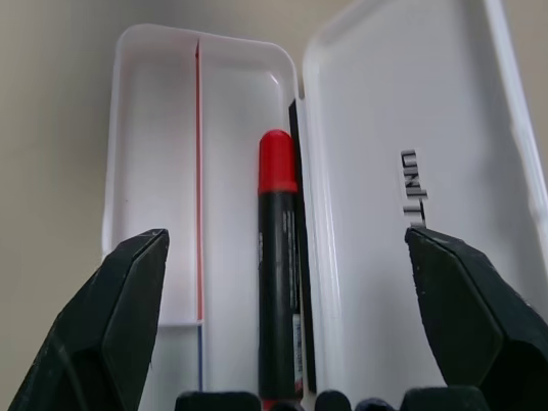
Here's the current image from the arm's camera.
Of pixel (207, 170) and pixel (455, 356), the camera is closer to pixel (455, 356).
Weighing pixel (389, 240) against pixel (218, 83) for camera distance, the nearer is pixel (389, 240).
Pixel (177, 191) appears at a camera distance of 7.0 inches.
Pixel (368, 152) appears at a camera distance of 6.9 inches.
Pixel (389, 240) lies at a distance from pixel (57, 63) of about 6.6 inches.
